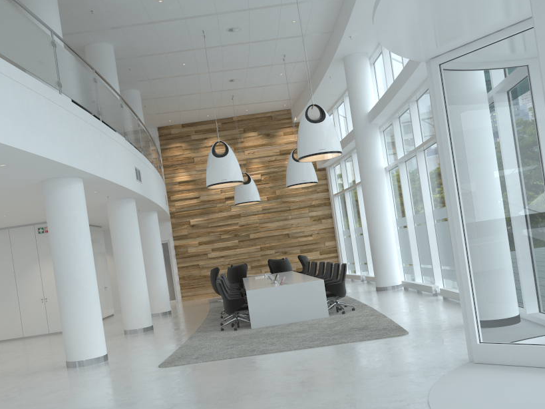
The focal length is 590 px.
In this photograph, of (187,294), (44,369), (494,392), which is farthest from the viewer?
(187,294)

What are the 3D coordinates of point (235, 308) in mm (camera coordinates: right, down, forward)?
(-716, 2000, 11223)

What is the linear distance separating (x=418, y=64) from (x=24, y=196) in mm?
7657

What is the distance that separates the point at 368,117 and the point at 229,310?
6.77 m

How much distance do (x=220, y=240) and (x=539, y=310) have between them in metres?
17.6

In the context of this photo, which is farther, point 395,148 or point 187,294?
point 187,294

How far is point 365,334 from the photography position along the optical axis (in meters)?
8.56

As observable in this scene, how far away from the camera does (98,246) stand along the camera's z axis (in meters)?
19.5

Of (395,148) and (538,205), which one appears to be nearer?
(538,205)

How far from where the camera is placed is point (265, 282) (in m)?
13.1

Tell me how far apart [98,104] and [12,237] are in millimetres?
7030

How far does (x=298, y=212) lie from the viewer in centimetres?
2255

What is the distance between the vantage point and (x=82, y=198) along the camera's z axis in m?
9.85

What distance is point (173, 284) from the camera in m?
22.4

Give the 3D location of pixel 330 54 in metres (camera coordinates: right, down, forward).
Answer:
(1.53, -3.95, 15.95)

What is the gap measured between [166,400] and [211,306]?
11.5 m

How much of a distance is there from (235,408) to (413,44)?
3778 mm

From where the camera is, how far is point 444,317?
9217 millimetres

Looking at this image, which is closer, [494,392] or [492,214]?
[494,392]

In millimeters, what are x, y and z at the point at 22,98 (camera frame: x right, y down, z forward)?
(-3187, -1346, 7618)

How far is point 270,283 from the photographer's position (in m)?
12.5

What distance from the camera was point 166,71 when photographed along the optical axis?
16479mm

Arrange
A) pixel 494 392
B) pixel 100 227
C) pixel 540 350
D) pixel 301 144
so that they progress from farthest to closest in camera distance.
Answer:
pixel 100 227, pixel 301 144, pixel 540 350, pixel 494 392
